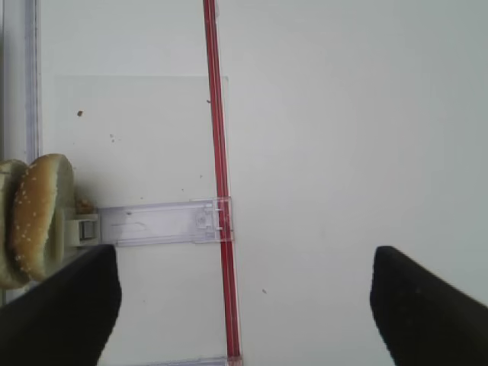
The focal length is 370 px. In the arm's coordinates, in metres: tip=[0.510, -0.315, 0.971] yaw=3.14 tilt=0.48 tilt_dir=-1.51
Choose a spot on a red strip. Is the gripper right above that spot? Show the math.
Red strip: pixel (222, 229)
Where the gripper would land: (251, 231)
Gap right in the picture: about -0.026 m
Gap up in the picture: about 0.002 m
Picture right, in the arm's axes = (cos(yaw), sin(yaw)) = (cos(3.14), sin(3.14)) = (-1.000, 0.002)
Picture up, in the arm's axes = (-sin(yaw), cos(yaw)) = (-0.002, -1.000)
Move = gap right * picture right + gap up * picture up = -0.026 * (-1.000, 0.002) + 0.002 * (-0.002, -1.000) = (0.026, -0.002) m
Goal = tip + move = (0.510, -0.315) + (0.026, -0.002) = (0.536, -0.317) m
Length of the move = sqrt(0.026^2 + (-0.002)^2) = 0.026 m
Lined up (within 0.02 m)? 0.026 >= 0.02, so no
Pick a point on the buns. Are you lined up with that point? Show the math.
Buns: pixel (38, 214)
Where the gripper would land: (251, 231)
Gap right in the picture: about -0.136 m
Gap up in the picture: about 0.017 m
Picture right, in the arm's axes = (cos(yaw), sin(yaw)) = (cos(3.14), sin(3.14)) = (-1.000, 0.002)
Picture up, in the arm's axes = (-sin(yaw), cos(yaw)) = (-0.002, -1.000)
Move = gap right * picture right + gap up * picture up = -0.136 * (-1.000, 0.002) + 0.017 * (-0.002, -1.000) = (0.136, -0.017) m
Goal = tip + move = (0.510, -0.315) + (0.136, -0.017) = (0.646, -0.332) m
Length of the move = sqrt(0.136^2 + (-0.017)^2) = 0.137 m
Lined up (within 0.02 m)? 0.137 >= 0.02, so no
